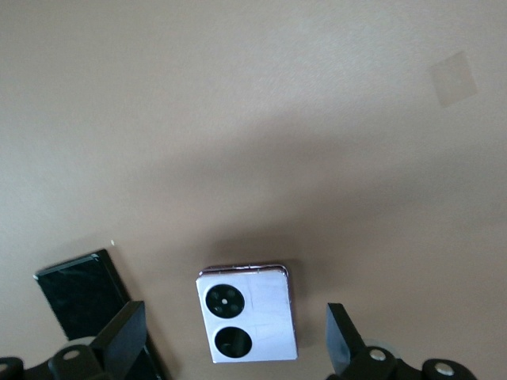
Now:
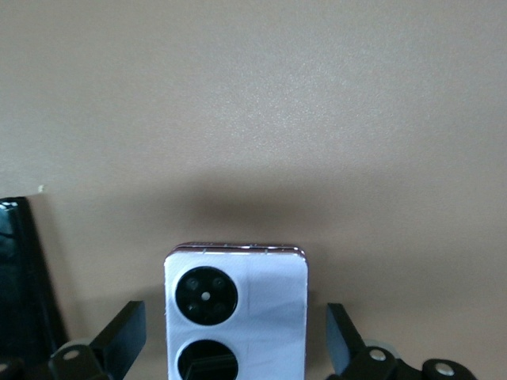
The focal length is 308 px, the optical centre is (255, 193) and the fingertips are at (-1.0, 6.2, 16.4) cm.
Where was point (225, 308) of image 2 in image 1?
[237, 307]
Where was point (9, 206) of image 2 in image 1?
[97, 257]
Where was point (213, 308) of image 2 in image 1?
[230, 308]
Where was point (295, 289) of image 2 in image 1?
[280, 292]
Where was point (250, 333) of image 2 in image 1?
[256, 321]
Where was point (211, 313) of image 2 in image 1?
[229, 311]
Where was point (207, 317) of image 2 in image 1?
[227, 314]
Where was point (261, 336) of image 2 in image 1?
[262, 322]
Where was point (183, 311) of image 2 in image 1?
[212, 311]
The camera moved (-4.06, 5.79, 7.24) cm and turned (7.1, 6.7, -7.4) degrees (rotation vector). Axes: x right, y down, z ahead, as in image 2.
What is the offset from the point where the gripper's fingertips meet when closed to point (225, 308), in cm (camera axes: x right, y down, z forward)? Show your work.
Match in image 1: (237, 307)
Lens distortion: small
Corrected for the turn = (237, 307) rotated by (-7.1, -6.7, 7.4) degrees = (180, 349)
Shift in x = 180 − 225 = -45 px
Pixels from centre = 180 − 255 = -75 px
Depth = (focal length × move right − pixels from centre × move ahead) ÷ shift = (308 × (-4.06) − (-75) × 7.24) ÷ (-45) = (-1250.48 − (-543)) ÷ (-45) = -707.48 ÷ (-45) = 15.7 cm
Right of the camera = (x − centre x) × depth ÷ focal length = (225 − 255) × 15.7 ÷ 308 = -1.5 cm
Down from the camera = (y − centre y) × depth ÷ focal length = (308 − 193) × 15.7 ÷ 308 = 5.9 cm
From the fingertips = (right, down, depth) − fingertips = (-1.5, 5.9, 15.7) − (-1.0, 6.2, 16.4) = (-0.5, -0.3, -0.7) cm
Would the fingertips close on that exact spot? yes
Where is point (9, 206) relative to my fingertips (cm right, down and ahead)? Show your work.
Match in image 1: (97, 257)
Lens distortion: small
Corrected for the turn = (97, 257) rotated by (-7.1, -6.7, 7.4) degrees = (32, 278)
Shift in y = 278 − 206 = 72 px
Pixels from centre = 278 − 193 = 85 px
Depth = (focal length × move down − pixels from centre × move ahead) ÷ shift = (308 × 5.79 − 85 × 7.24) ÷ 72 = (1783.32 − 615.4) ÷ 72 = 1167.92 ÷ 72 = 16.2 cm
Right of the camera ≈ -13.2 cm
Down from the camera ≈ 0.7 cm
From the fingertips = (right, down, depth) − fingertips = (-13.2, 0.7, 16.2) − (-1.0, 6.2, 16.4) = (-12.2, -5.5, -0.2) cm
Would the fingertips close on that exact spot? no
